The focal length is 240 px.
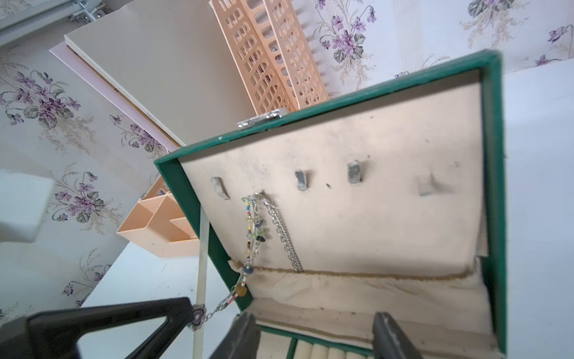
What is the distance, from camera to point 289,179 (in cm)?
17.4

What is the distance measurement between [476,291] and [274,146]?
6.19 inches

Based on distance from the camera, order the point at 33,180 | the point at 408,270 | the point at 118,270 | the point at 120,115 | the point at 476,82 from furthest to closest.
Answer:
the point at 120,115, the point at 118,270, the point at 408,270, the point at 33,180, the point at 476,82

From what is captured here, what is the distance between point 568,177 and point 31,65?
2.932 ft

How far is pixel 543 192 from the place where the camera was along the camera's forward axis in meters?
0.230

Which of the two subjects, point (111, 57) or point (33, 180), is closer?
point (33, 180)

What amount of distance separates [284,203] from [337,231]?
0.045 metres

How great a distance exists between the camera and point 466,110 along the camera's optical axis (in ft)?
0.353

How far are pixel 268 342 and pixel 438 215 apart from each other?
0.189 meters

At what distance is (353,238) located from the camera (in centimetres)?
17.2

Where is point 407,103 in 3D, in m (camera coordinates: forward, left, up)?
(0.118, -0.062, 0.036)

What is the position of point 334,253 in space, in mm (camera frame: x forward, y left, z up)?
(188, -39, -56)

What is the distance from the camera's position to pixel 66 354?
0.412 feet

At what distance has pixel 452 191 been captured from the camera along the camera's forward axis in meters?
0.125

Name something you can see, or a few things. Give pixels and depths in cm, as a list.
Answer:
- lid (373, 216): 15.7 cm

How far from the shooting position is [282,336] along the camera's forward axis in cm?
21.8

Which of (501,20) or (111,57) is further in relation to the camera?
(501,20)

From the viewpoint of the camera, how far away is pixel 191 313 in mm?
181
